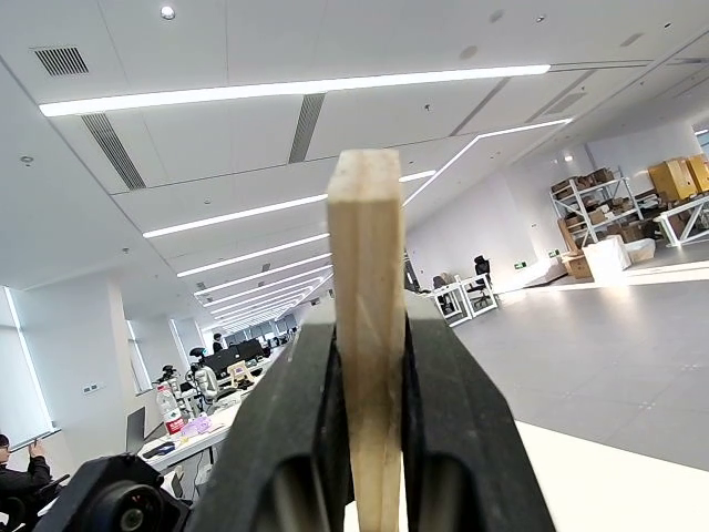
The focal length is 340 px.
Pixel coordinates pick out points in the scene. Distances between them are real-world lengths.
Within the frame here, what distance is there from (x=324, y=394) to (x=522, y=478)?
0.035 m

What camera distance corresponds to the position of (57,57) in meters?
1.645

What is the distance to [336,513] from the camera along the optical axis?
7.9cm

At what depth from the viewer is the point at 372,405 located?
0.249 feet

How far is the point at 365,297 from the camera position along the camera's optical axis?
6.6cm

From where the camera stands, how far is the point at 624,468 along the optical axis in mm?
460

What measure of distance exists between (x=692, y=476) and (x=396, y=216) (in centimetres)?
56.7

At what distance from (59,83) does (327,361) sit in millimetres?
2611

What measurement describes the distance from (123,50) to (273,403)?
2450 mm

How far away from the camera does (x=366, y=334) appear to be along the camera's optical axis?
6.9 cm

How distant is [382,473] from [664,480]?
529mm

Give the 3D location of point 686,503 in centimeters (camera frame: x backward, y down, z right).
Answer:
(-36.4, 24.8, 35.5)

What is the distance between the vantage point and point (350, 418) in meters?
0.079

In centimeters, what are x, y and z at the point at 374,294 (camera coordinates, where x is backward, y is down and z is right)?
(-6.6, 0.2, 0.1)

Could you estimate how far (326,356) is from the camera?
70mm

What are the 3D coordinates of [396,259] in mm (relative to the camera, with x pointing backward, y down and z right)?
(-68, -5, 6)

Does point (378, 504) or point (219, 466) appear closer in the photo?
point (219, 466)

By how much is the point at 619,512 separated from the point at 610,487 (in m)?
0.050

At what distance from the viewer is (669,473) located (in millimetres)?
416
